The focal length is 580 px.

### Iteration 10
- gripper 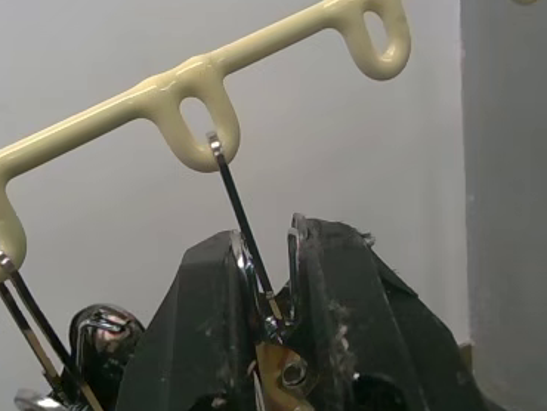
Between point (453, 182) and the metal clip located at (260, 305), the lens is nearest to the metal clip located at (260, 305).
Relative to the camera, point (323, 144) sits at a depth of 81.1 cm.
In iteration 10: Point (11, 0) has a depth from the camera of 59.5 cm.

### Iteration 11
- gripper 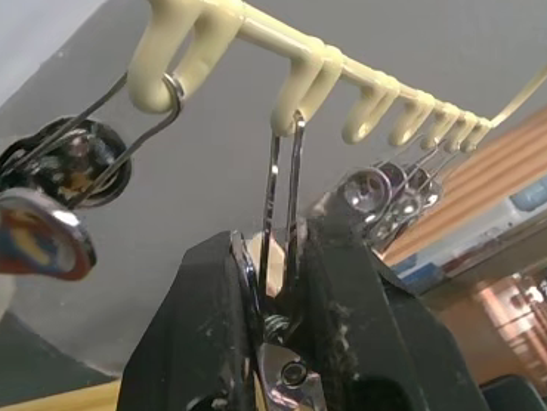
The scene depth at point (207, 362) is 6.8 cm.
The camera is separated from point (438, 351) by 6.9 cm.
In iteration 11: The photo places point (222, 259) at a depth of 8.9 cm.
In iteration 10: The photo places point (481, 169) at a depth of 86.9 cm.
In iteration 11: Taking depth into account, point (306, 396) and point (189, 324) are 2.8 cm apart.
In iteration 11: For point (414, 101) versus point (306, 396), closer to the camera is point (306, 396).
